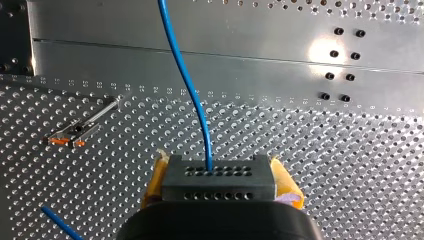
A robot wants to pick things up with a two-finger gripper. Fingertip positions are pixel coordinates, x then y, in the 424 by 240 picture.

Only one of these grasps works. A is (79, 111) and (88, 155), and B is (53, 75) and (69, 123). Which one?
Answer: A

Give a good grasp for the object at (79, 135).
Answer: [[70, 117], [76, 147]]

